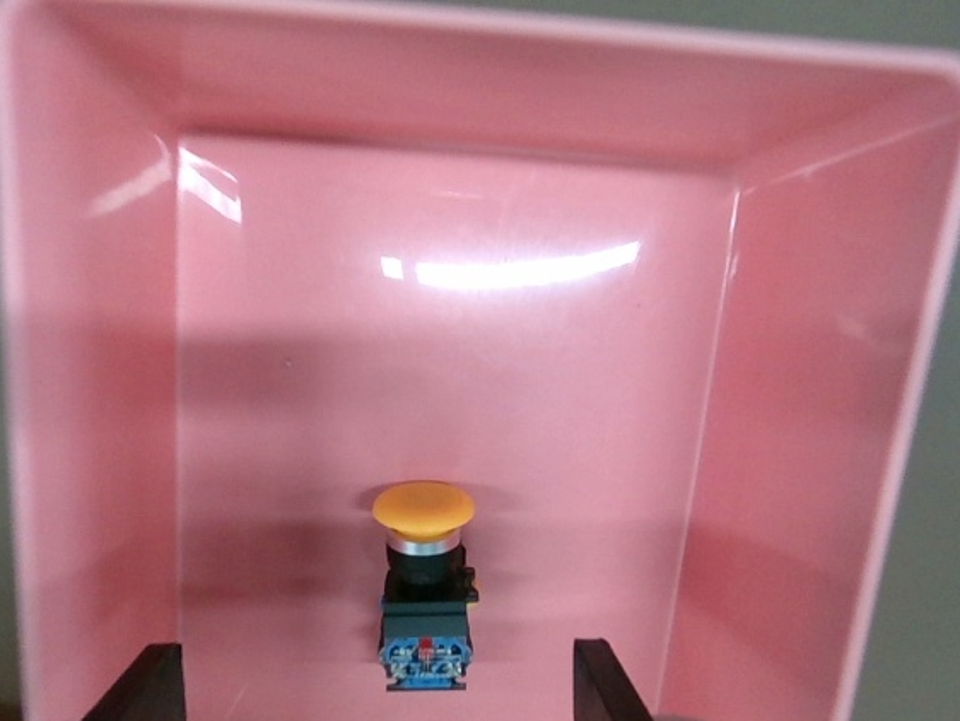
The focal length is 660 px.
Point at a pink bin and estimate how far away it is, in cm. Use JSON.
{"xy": [607, 277], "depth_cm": 26.2}
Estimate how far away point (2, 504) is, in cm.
27.8
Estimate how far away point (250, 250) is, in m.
0.257
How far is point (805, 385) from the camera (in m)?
0.214
